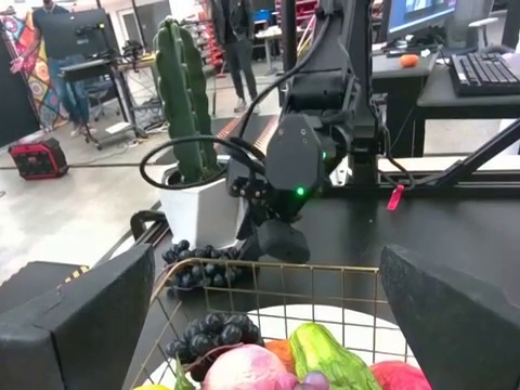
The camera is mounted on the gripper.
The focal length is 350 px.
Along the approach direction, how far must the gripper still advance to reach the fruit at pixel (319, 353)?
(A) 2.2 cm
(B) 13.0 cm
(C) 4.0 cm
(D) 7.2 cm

(B)

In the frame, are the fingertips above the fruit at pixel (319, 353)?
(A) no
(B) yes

(B)

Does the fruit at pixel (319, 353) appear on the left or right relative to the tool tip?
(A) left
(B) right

(B)

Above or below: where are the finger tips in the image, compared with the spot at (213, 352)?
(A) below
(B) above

(B)

